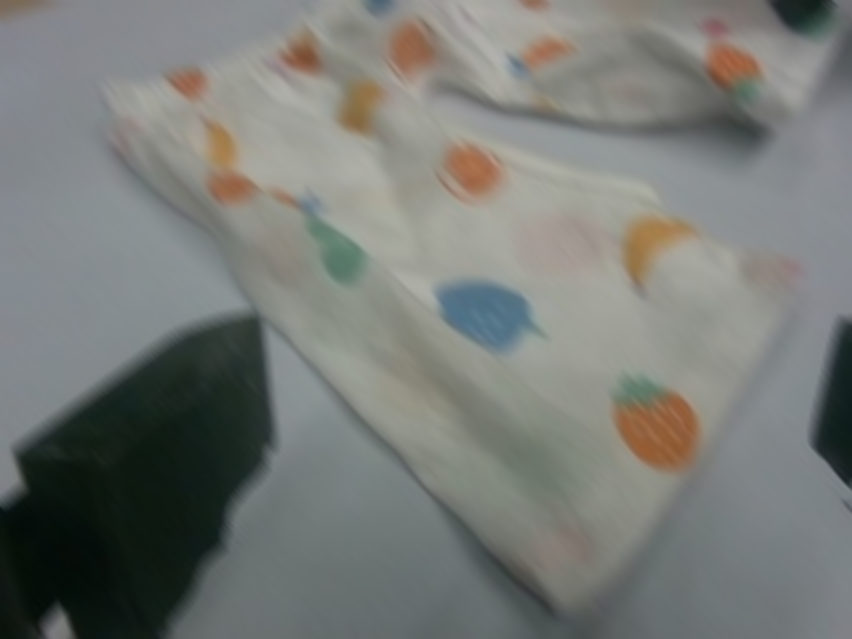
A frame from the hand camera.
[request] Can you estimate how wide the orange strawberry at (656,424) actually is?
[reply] 2.4 cm
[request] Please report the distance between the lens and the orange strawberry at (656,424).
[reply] 16.3 cm
